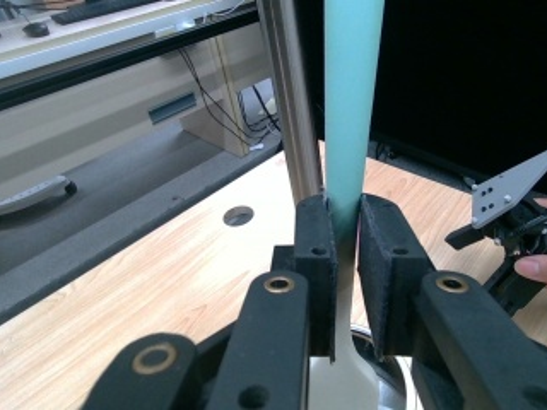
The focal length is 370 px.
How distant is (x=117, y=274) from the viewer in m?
0.546

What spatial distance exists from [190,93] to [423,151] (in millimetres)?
1008

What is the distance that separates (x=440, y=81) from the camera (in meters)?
1.126

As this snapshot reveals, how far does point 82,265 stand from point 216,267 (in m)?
1.195

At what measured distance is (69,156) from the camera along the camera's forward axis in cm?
143.6

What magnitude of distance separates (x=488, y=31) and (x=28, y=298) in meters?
1.729

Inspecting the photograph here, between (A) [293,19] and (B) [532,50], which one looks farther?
(B) [532,50]

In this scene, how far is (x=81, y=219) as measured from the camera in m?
1.762

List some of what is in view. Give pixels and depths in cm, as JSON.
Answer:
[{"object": "teal handle", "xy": [352, 103], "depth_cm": 8.2}, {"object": "pole", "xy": [289, 103], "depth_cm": 17.3}]

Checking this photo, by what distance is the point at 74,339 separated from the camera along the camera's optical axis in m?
0.470

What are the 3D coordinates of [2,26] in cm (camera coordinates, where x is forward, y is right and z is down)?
(149.0, -101.6, -67.5)

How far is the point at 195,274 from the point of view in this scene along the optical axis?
20.40 inches

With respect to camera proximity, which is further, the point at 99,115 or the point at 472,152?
the point at 99,115

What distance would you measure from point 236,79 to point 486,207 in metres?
1.595

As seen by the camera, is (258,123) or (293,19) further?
(258,123)

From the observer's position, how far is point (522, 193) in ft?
0.966

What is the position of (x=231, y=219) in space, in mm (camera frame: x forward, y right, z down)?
(600, -65, 23)

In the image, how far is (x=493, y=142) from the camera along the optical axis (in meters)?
1.101
